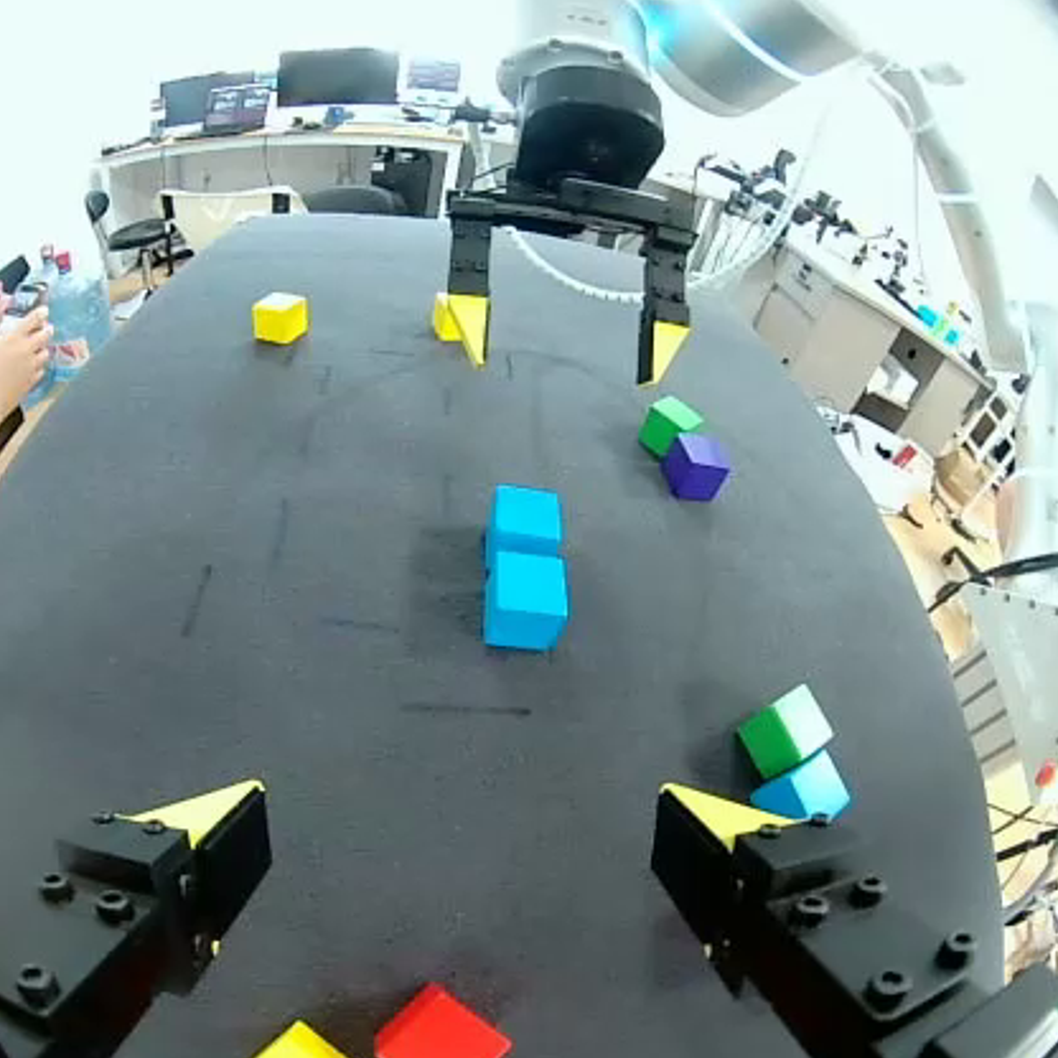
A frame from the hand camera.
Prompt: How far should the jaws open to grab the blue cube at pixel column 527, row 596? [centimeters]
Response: 3.4 cm

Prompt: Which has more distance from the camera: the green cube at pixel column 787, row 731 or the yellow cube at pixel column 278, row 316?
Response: The yellow cube

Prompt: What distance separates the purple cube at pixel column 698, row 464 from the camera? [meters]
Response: 0.294 m

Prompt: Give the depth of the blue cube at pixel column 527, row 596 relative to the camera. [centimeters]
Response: 22.1 cm

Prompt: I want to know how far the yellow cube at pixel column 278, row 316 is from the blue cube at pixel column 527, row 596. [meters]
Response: 0.291 m

